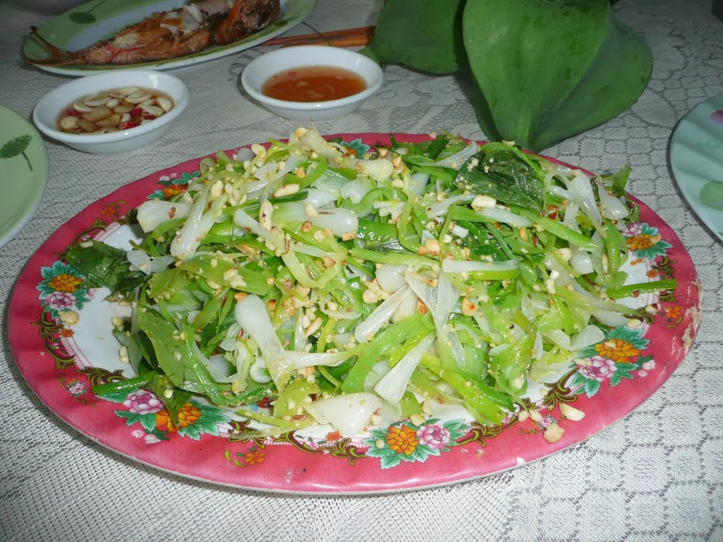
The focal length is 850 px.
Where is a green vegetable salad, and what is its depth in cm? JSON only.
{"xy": [367, 279], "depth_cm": 39.1}
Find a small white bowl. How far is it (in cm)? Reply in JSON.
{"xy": [107, 83], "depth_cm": 60.4}
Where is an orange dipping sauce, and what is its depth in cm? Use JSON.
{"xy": [313, 84], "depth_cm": 60.6}
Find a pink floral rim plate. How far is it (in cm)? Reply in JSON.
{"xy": [327, 453], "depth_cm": 34.7}
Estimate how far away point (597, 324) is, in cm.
39.9
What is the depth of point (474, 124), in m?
0.591
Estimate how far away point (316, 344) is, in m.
0.386
